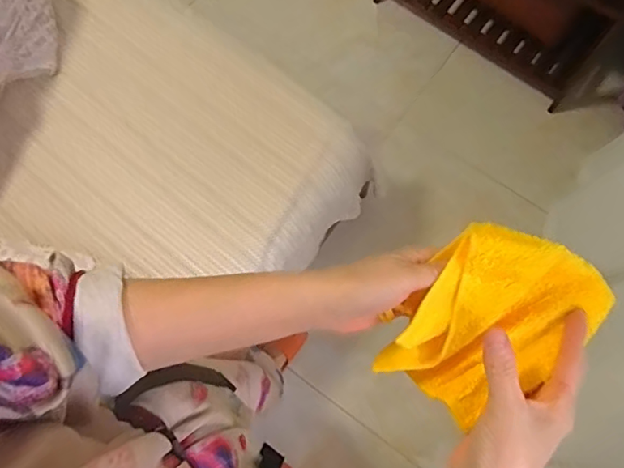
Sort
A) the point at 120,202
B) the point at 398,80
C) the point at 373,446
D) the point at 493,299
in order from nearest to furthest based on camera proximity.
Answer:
the point at 493,299 < the point at 120,202 < the point at 373,446 < the point at 398,80

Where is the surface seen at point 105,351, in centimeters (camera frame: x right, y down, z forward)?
(-14.3, 8.1, 37.7)

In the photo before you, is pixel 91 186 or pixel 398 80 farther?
pixel 398 80

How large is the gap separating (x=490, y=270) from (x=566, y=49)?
1384 mm

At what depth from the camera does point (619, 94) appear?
1575 mm

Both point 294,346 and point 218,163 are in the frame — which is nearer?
point 218,163

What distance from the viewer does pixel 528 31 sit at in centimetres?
153.9

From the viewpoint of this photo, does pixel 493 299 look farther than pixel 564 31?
No

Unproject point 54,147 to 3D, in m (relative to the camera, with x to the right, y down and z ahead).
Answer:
(-0.521, -0.176, 1.097)

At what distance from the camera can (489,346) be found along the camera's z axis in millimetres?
367

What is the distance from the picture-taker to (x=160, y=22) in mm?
1200

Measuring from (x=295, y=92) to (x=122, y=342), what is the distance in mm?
903

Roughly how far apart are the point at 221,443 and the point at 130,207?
2.234ft

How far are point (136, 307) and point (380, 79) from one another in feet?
4.536

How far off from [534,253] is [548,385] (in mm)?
105

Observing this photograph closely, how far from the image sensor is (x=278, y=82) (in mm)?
1193

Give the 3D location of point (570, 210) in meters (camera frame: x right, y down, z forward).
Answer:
(0.627, -0.056, 1.258)

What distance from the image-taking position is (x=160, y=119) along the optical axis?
1.146m

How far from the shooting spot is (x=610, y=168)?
119.0 centimetres

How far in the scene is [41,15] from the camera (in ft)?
3.637

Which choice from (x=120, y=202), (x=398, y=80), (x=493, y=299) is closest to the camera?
(x=493, y=299)

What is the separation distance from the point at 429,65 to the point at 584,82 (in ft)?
1.643

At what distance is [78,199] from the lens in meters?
1.078
